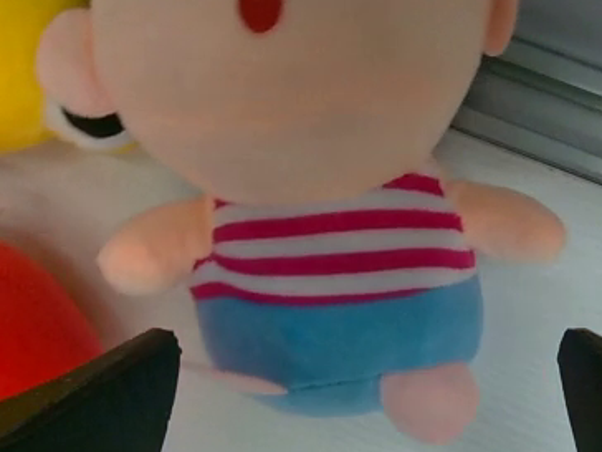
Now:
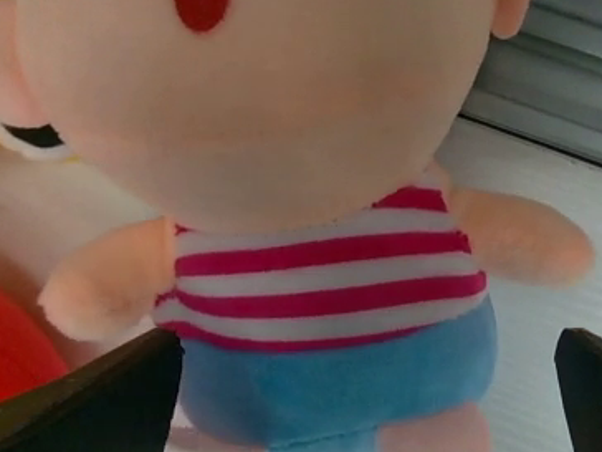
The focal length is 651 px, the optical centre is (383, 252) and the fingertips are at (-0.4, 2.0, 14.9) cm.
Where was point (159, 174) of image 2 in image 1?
[207, 152]
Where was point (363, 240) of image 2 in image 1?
[373, 214]
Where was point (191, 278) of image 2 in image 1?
[227, 244]
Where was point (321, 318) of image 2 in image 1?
[336, 277]
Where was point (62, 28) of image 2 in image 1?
[141, 29]
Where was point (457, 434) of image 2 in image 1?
[449, 385]
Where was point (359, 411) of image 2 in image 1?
[366, 360]
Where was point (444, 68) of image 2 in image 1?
[444, 74]
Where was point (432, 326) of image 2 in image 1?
[429, 291]
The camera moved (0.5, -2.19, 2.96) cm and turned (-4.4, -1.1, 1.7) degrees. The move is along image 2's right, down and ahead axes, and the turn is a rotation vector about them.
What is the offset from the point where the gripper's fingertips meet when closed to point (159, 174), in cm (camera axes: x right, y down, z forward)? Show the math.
Match in image 1: (207, 152)
Lens distortion: small
Without the rotation = (207, 152) rotated by (4.4, 1.1, -1.7) degrees = (214, 106)
Shift in y = 106 - 174 = -68 px
Pixels from centre = 106 - 252 = -146 px
Depth = (focal length × move down - pixels from centre × move ahead) / shift = (651 × (-2.19) - (-146) × 2.96) / (-68) = (-1425.69 - (-432.16)) / (-68) = -993.53 / (-68) = 14.6 cm
Right of the camera = (x - centre x) × depth / focal length = (159 - 383) × 14.6 / 651 = -5.0 cm
Down from the camera = (y - centre y) × depth / focal length = (174 - 252) × 14.6 / 651 = -1.7 cm
Offset = (right, down, depth) - fingertips = (-5.0, -1.7, 14.6) - (-0.4, 2.0, 14.9) = (-4.6, -3.7, -0.3) cm
Between the fingers? no
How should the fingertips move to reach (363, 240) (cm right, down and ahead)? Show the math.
Match in image 1: (373, 214)
Lens distortion: small
Without the rotation = (373, 214) rotated by (4.4, 1.1, -1.7) degrees = (384, 164)
Shift in y = 164 - 240 = -76 px
Pixels from centre = 164 - 252 = -88 px
Depth = (focal length × move down - pixels from centre × move ahead) / shift = (651 × (-2.19) - (-88) × 2.96) / (-76) = (-1425.69 - (-260.48)) / (-76) = -1165.21 / (-76) = 15.3 cm
Right of the camera = (x - centre x) × depth / focal length = (363 - 383) × 15.3 / 651 = -0.5 cm
Down from the camera = (y - centre y) × depth / focal length = (240 - 252) × 15.3 / 651 = -0.3 cm
Offset = (right, down, depth) - fingertips = (-0.5, -0.3, 15.3) - (-0.4, 2.0, 14.9) = (-0.1, -2.3, 0.4) cm
Between the fingers? no
